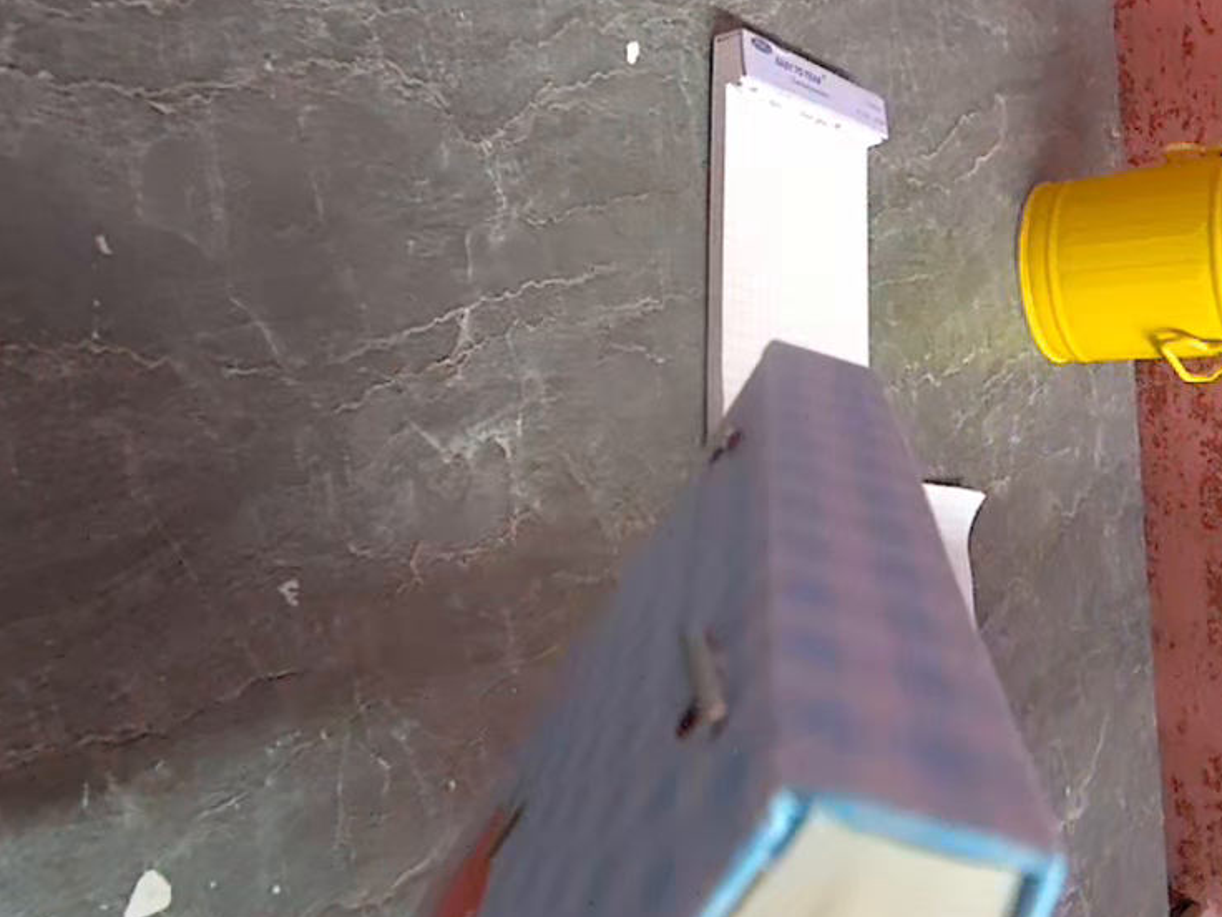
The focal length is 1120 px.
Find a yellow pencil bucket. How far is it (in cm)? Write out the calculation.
Pixel: (1131, 248)
Endpoints: (1139, 168), (1174, 372)
Size in the image = √((1174 − 1139)² + (372 − 168)²) = 207 px
Real size ≈ 9.6 cm
Depth = focal length × real size / size in the image = 1120 × 9.6 / 207 = 51.9 cm
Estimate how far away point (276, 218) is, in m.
0.254
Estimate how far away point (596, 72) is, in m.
0.341
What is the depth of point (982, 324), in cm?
54.0
